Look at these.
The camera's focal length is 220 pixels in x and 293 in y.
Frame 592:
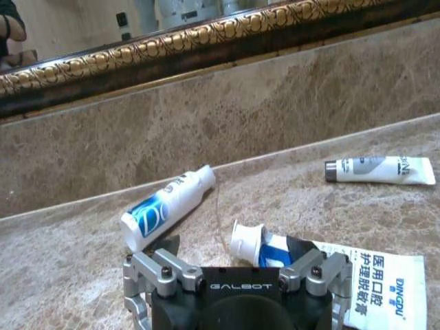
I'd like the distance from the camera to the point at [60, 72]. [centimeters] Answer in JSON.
{"answer_cm": 33.6}
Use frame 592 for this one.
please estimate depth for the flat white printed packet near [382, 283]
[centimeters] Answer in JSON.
{"answer_cm": 16.4}
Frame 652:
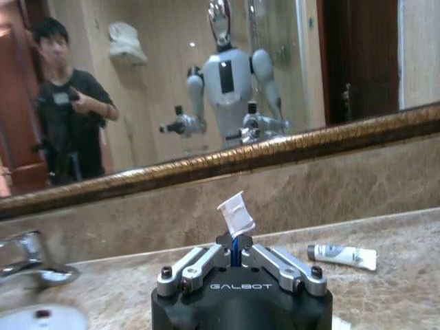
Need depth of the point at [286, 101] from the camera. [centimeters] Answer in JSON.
{"answer_cm": 237.5}
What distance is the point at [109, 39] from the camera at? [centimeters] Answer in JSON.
{"answer_cm": 229.2}
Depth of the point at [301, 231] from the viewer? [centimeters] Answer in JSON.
{"answer_cm": 53.3}
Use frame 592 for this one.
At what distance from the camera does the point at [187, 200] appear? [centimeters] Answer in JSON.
{"answer_cm": 30.3}
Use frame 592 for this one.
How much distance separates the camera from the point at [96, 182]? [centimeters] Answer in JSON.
{"answer_cm": 39.0}
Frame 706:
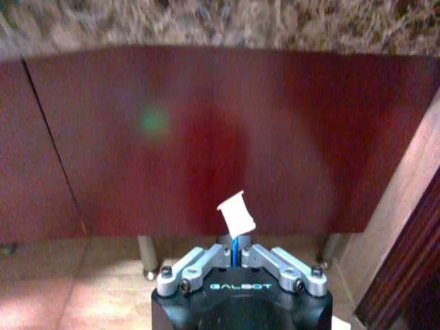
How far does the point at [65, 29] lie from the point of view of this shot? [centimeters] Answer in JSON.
{"answer_cm": 28.6}
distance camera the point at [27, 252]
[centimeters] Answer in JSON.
{"answer_cm": 75.2}
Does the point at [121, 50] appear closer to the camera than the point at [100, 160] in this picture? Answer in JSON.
{"answer": true}
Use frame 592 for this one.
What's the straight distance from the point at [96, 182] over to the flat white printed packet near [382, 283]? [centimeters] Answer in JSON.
{"answer_cm": 41.0}
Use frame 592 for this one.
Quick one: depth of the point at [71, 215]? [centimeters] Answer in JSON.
{"answer_cm": 37.0}
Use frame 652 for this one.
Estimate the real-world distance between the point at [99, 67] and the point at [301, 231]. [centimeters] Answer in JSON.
{"answer_cm": 221.9}
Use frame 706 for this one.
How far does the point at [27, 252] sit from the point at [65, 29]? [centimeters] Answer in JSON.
{"answer_cm": 73.8}
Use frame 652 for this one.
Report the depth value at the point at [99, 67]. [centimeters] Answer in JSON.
{"answer_cm": 209.4}
